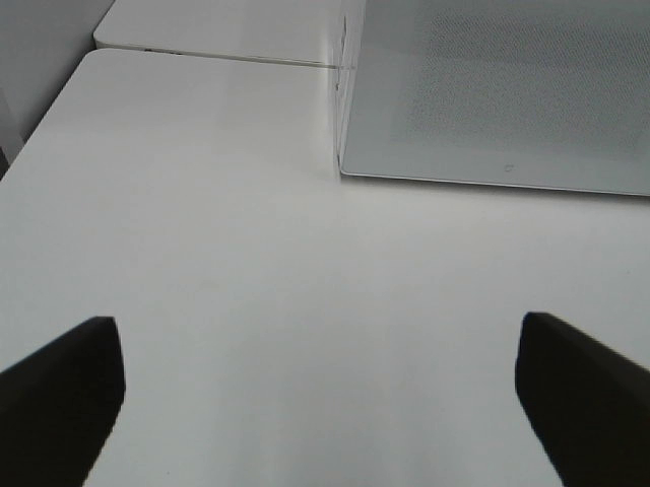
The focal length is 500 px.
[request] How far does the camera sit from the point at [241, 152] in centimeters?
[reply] 54.2
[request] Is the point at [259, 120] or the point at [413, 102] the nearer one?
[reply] point at [413, 102]
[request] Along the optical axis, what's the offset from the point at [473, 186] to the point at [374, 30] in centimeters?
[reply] -12.6
